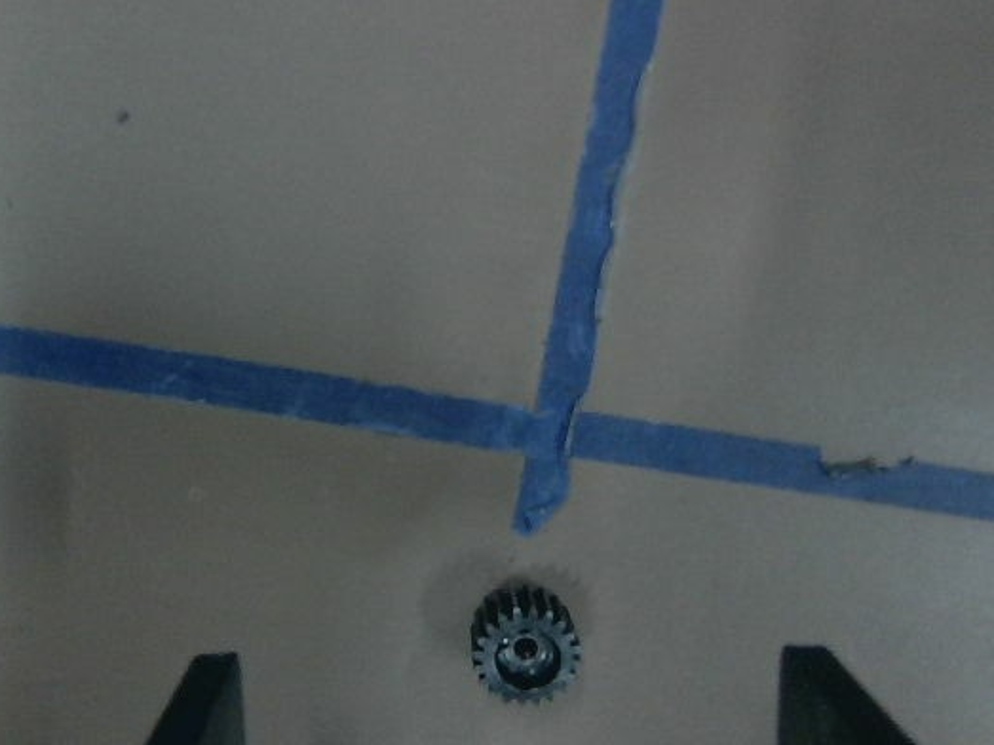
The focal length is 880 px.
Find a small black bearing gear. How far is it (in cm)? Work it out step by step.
Pixel: (521, 635)
Endpoints: (525, 586), (525, 702)
Size in the image = 702 - 586 = 116 px
True size ≈ 2.3 cm
Depth = focal length · true size / size in the image = 880 · 2.3 / 116 = 17.4 cm
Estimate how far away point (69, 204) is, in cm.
17.1
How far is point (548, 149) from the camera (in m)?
0.171
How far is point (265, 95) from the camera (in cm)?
16.9
